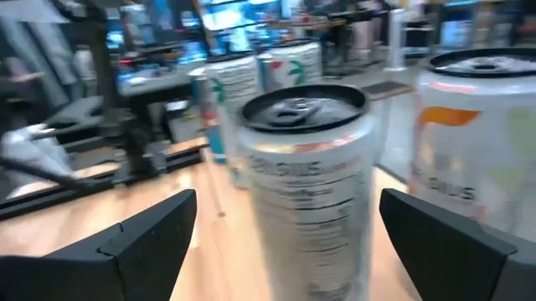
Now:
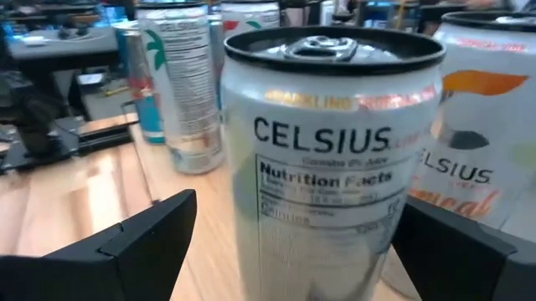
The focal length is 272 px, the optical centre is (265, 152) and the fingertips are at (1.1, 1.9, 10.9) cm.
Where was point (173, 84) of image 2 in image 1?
[231, 117]
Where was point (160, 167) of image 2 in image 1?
[223, 183]
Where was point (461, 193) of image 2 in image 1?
[454, 207]
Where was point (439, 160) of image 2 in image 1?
[430, 179]
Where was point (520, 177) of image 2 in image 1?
[502, 194]
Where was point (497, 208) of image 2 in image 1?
[490, 222]
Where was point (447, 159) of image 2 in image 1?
[436, 178]
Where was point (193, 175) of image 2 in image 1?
[245, 189]
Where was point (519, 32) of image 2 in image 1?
[469, 78]
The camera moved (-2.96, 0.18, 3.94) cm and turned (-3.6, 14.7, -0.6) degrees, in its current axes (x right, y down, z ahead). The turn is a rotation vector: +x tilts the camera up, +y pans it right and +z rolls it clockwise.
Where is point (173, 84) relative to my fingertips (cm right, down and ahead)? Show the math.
In image 1: (231, 117)
Lens distortion: small
With the camera's turn undone = (231, 117) rotated by (3.6, -14.7, 0.6) degrees = (156, 96)
Shift in x = 156 - 173 = -17 px
Pixels from centre = 156 - 265 = -109 px
Depth = (focal length * move right - pixels from centre * move ahead) / shift = (272 * (-2.96) - (-109) * 3.94) / (-17) = (-805.12 - (-429.46)) / (-17) = -375.66 / (-17) = 22.1 cm
Right of the camera = (x - centre x) * depth / focal length = (173 - 265) * 22.1 / 272 = -7.5 cm
Down from the camera = (y - centre y) * depth / focal length = (84 - 152) * 22.1 / 272 = -5.5 cm
From the fingertips = (right, down, depth) - fingertips = (-7.5, -5.5, 22.1) - (1.1, 1.9, 10.9) = (-8.6, -7.4, 11.2) cm
Between the fingers? no
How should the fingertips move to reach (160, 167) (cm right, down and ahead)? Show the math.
In image 1: (223, 183)
Lens distortion: small, but the point shifts too little to triangulate reliably
Estimated depth: about 29.4 cm
Right of the camera = (x - centre x) * depth / focal length = (160 - 265) * 29.4 / 272 = -11.3 cm
Down from the camera = (y - centre y) * depth / focal length = (167 - 152) * 29.4 / 272 = 1.6 cm
From the fingertips = (right, down, depth) - fingertips = (-11.3, 1.6, 29.4) - (1.1, 1.9, 10.9) = (-12.4, -0.3, 18.5) cm
Between the fingers? no
